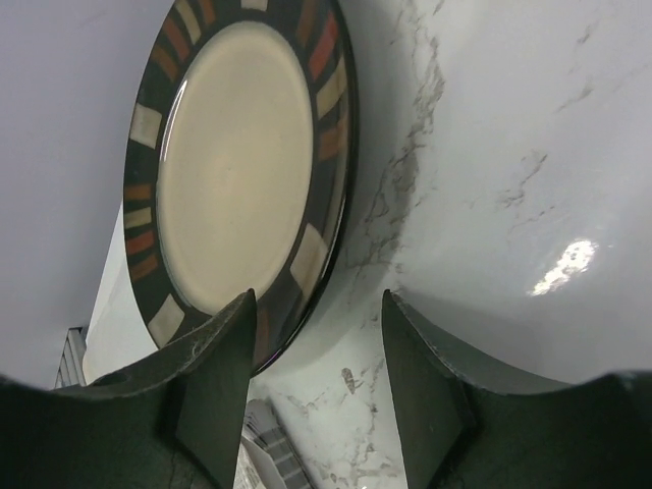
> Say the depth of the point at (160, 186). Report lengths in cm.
27.7 cm
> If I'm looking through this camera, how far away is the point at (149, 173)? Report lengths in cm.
28.2 cm
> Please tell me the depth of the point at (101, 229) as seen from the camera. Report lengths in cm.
44.4 cm
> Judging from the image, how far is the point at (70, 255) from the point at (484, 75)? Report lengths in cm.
46.4 cm
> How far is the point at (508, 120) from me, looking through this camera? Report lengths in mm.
123 mm
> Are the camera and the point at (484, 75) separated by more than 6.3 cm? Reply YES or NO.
YES
